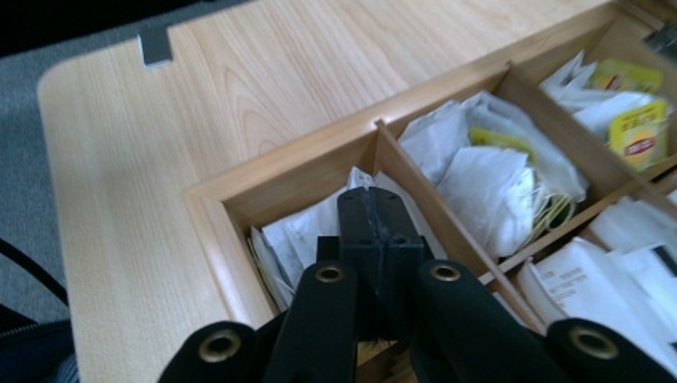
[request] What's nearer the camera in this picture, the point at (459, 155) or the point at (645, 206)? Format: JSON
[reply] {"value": "point at (645, 206)"}
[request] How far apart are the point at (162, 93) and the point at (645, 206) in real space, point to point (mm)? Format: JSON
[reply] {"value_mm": 277}
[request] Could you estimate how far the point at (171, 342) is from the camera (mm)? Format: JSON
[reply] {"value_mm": 170}
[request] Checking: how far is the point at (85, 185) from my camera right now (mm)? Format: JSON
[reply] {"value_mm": 213}
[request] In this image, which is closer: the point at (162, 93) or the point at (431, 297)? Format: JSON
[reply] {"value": "point at (431, 297)"}
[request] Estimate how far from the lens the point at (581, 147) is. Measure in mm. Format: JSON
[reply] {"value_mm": 138}
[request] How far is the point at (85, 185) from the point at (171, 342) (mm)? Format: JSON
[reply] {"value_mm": 116}
